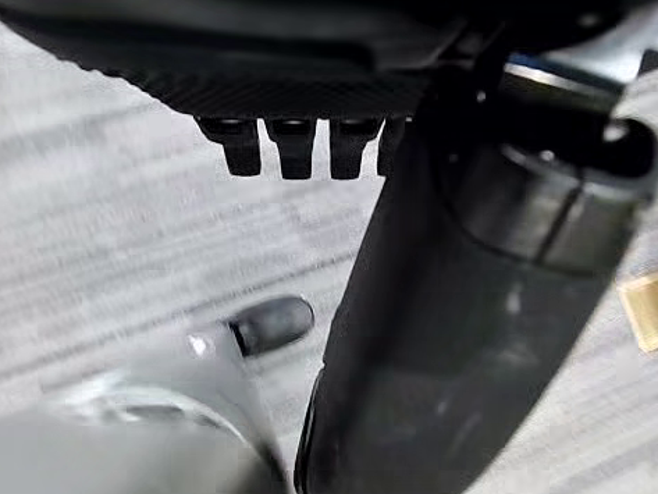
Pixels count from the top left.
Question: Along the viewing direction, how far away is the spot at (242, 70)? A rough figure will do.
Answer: about 6 cm

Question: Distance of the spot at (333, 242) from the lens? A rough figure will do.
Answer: about 61 cm

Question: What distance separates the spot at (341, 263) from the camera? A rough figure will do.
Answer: about 61 cm

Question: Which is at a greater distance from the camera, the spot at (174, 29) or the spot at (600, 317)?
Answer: the spot at (600, 317)

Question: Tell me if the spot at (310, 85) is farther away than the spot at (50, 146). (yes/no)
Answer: no

